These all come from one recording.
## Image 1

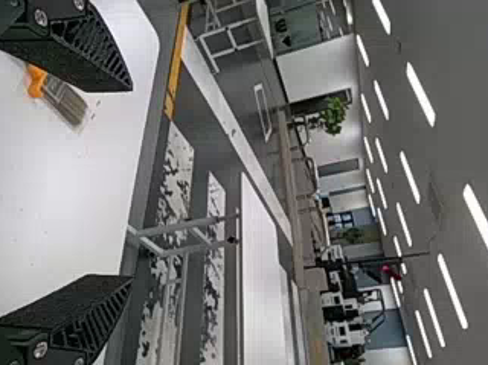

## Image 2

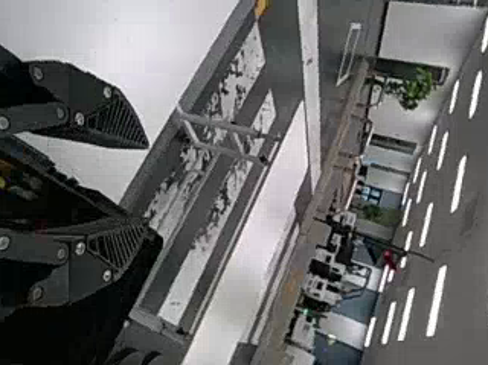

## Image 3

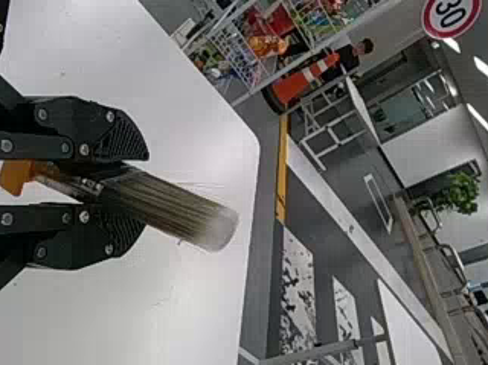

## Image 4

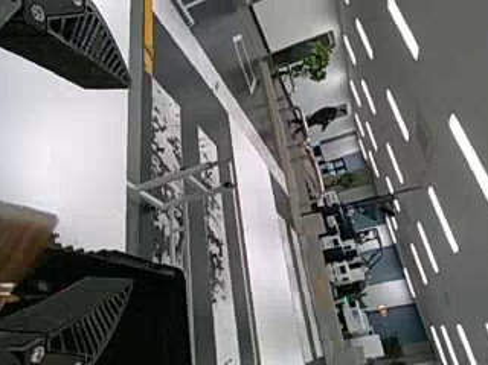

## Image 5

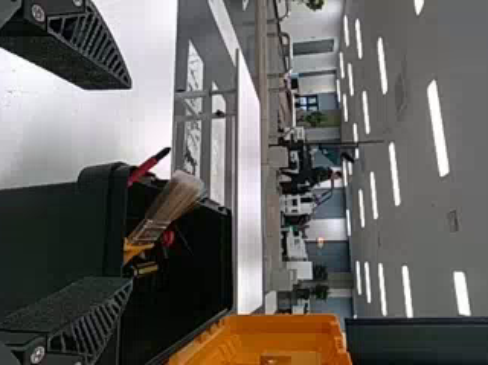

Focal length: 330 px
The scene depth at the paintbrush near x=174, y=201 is 35 cm.
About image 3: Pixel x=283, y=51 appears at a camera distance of 144 cm.
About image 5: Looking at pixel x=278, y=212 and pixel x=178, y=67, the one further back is pixel x=278, y=212.
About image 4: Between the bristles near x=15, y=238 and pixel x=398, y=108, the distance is 746 cm.
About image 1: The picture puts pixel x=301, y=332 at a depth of 572 cm.
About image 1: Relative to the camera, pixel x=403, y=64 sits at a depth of 576 cm.
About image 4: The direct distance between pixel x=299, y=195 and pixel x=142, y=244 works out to 587 cm.
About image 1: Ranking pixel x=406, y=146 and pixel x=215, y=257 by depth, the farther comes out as pixel x=406, y=146.
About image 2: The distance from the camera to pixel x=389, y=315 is 922 cm.
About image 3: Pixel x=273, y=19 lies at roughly 165 cm from the camera.
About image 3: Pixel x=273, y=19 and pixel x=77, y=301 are 166 cm apart.
